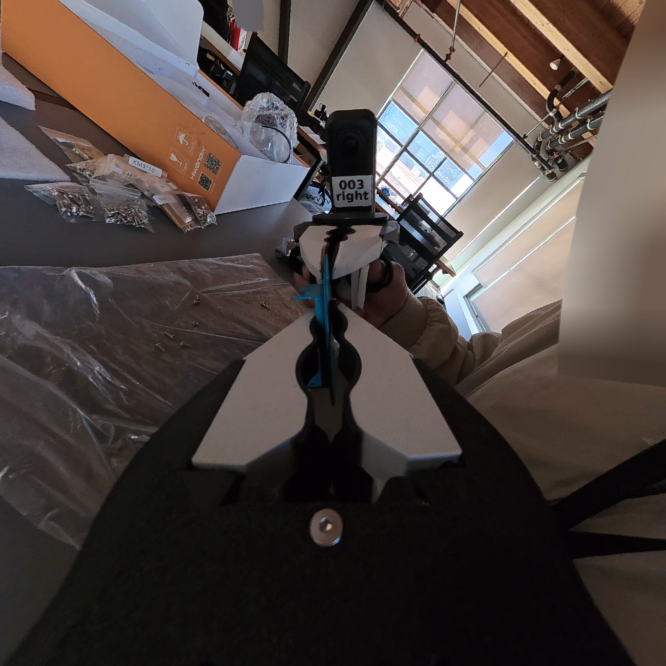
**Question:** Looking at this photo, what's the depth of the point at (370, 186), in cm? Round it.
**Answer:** 27 centimetres

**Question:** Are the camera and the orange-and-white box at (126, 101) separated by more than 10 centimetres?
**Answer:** yes

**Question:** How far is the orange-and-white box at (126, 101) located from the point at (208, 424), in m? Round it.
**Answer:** 0.43 metres

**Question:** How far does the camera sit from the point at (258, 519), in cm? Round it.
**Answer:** 5 centimetres

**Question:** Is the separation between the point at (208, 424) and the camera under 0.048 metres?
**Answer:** no

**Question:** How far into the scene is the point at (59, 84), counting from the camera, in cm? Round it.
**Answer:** 33 centimetres

